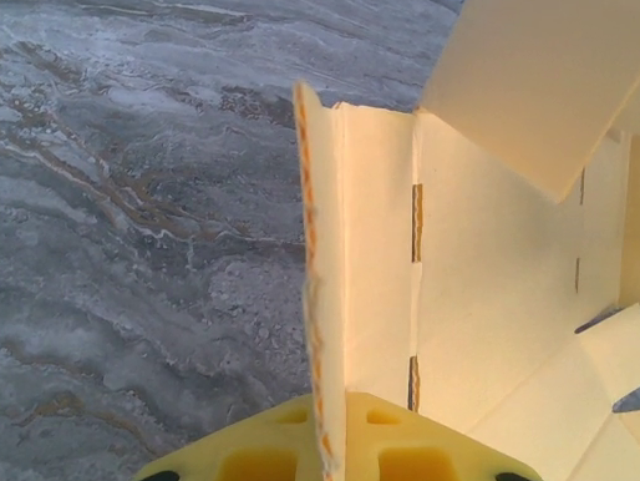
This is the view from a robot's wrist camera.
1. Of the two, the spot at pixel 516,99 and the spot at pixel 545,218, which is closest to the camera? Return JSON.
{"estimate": "spot at pixel 516,99"}
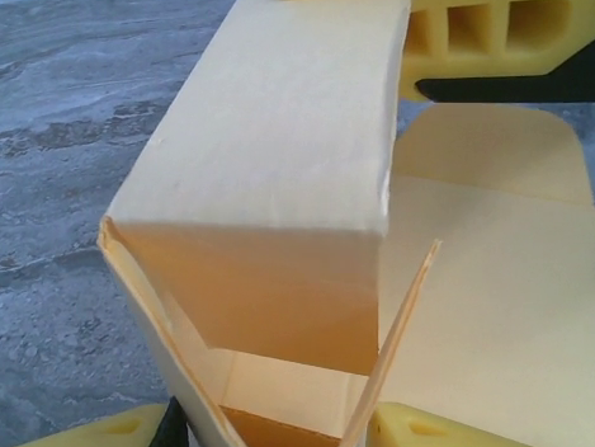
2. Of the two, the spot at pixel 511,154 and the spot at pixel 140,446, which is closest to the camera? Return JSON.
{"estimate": "spot at pixel 140,446"}
